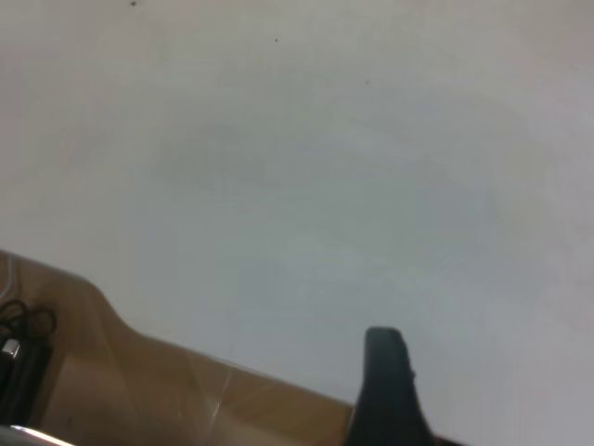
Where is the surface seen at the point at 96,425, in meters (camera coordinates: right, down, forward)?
(-0.375, 0.378, 1.091)

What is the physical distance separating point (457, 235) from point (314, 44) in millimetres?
207

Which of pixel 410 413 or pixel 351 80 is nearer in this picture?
pixel 410 413

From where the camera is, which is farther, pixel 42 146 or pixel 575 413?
pixel 42 146

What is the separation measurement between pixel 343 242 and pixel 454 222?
0.088 m

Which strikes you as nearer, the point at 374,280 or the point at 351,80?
the point at 374,280

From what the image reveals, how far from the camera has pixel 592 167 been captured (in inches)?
18.05

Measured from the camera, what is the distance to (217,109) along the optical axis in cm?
47.2

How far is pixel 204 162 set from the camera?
0.455 m

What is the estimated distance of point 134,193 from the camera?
0.444 metres

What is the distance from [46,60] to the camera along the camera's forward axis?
486 mm

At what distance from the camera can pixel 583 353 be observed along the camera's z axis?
1.337ft

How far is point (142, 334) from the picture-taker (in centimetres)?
41.1

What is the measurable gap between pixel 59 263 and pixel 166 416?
739 millimetres

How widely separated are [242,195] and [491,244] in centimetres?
19.6

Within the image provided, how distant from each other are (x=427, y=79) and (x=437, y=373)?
245 mm

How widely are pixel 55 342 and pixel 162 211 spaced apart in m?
0.818

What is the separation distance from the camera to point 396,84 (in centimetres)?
48.3

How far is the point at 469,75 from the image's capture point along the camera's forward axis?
1.598 ft

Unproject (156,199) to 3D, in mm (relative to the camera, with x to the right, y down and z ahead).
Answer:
(-106, -22, 443)

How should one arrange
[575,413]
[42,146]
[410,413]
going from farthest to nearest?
[42,146], [575,413], [410,413]

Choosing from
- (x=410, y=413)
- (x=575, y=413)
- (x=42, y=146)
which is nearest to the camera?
(x=410, y=413)

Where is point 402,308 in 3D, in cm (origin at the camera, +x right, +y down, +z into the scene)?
(8.1, 5.9, 41.6)
